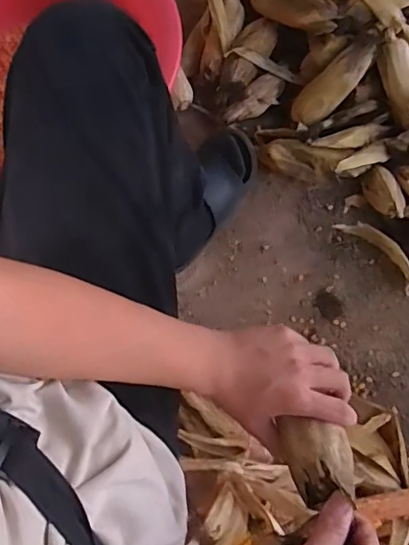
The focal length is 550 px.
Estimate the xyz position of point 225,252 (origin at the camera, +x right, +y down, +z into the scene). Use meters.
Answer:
(0.040, -0.038, 1.020)

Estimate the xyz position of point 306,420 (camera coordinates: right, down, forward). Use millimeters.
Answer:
(88, 126, 481)

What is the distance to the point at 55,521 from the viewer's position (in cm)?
36.4

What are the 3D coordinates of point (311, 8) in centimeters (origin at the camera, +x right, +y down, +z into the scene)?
(20.2, -50.0, 99.3)

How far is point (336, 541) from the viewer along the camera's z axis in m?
0.412

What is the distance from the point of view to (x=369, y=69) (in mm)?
1009

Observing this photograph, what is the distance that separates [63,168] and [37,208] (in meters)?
0.043

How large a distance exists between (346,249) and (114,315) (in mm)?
679

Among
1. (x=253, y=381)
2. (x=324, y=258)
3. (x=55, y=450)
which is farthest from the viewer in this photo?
(x=324, y=258)

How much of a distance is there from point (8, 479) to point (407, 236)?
83.5cm

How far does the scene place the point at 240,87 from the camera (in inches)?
40.38

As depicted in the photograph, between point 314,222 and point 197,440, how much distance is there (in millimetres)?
453

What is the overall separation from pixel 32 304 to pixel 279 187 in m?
0.734

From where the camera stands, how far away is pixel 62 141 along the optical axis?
486 mm

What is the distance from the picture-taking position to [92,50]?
1.629 feet

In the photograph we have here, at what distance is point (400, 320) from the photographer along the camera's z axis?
98.8 cm

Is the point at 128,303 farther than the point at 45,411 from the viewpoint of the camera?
Yes

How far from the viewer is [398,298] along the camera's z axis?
99.4cm

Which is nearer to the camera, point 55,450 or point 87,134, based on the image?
point 55,450

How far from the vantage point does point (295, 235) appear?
1021 mm

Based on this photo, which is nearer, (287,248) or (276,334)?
(276,334)

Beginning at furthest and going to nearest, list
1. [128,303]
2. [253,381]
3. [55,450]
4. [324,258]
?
[324,258]
[253,381]
[128,303]
[55,450]

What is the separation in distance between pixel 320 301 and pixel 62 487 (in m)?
0.693
